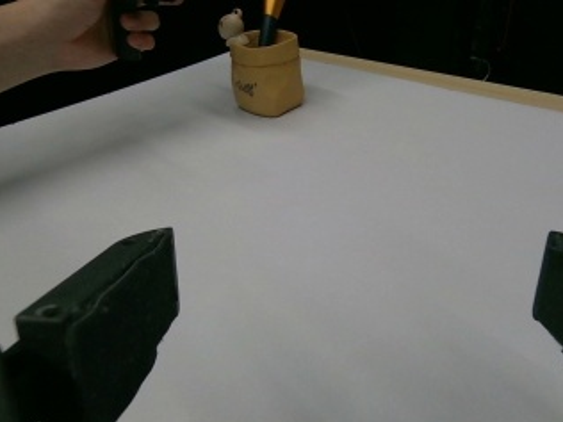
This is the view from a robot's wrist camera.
Edge to edge, the small beige sack-shaped pot at pixel column 266, row 66 spans 3.0 inches.
